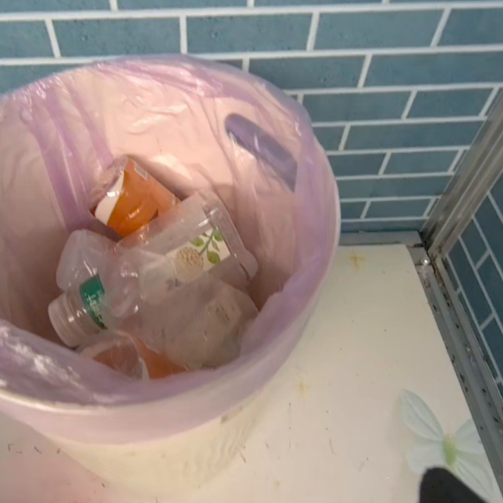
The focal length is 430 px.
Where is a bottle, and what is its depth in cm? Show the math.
Pixel: (131, 196)
Edges: (107, 226), (150, 175)
Size in the image = sqrt((150 - 107)^2 + (226 - 175)^2) = 67 px
Actual size: about 5.8 cm
Depth = focal length * actual size / size in the image = 430 * 5.8 / 67 = 37.2 cm
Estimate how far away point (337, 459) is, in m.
0.46
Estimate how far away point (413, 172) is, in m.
0.57
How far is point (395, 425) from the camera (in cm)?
48.5
